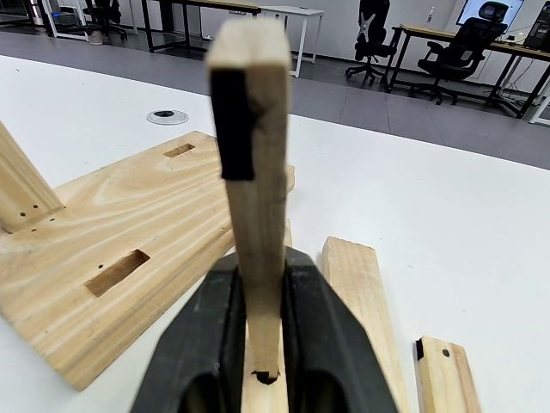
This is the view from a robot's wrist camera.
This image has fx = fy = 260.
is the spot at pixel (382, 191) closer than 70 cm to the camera yes
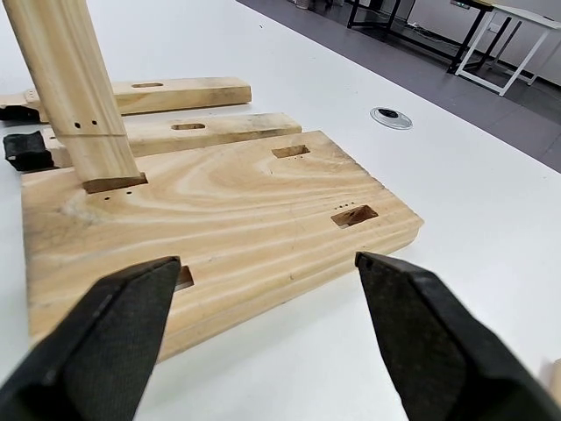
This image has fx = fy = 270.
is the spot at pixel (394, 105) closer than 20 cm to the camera no
